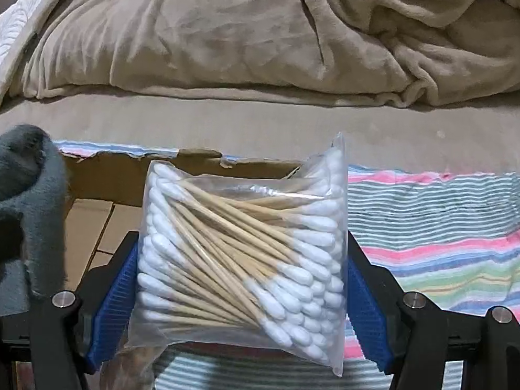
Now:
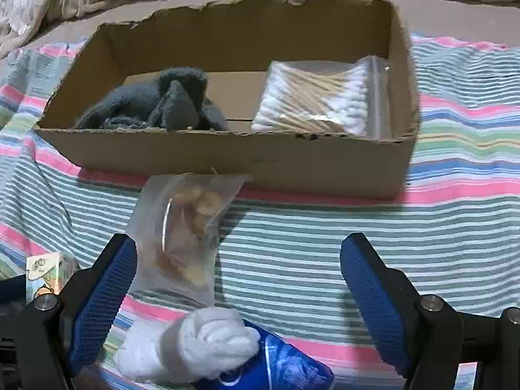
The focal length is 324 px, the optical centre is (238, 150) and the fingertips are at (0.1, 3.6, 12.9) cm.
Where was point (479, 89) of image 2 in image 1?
[412, 228]
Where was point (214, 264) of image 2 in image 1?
out of view
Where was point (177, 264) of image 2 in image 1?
out of view
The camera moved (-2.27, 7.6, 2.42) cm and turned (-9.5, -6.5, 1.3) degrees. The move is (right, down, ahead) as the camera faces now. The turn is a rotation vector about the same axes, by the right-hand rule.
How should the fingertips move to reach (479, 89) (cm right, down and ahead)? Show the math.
Same point in image 1: (412, 228)
Lens distortion: too large to triangulate
Estimated depth ≈ 21.5 cm
Right of the camera ≈ 20.5 cm
Down from the camera ≈ -5.2 cm
From the fingertips = (right, down, depth) - fingertips = (20.5, -5.2, 21.5) - (0.1, 3.6, 12.9) = (20.4, -8.8, 8.6) cm
Between the fingers? no
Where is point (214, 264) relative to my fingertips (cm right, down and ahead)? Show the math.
Same point in image 1: out of view, so can't triangulate
Estimated depth ≈ 17.3 cm
Right of the camera ≈ -1.3 cm
Down from the camera ≈ 6.4 cm
From the fingertips = (right, down, depth) - fingertips = (-1.3, 6.4, 17.3) - (0.1, 3.6, 12.9) = (-1.4, 2.8, 4.4) cm
Between the fingers? no
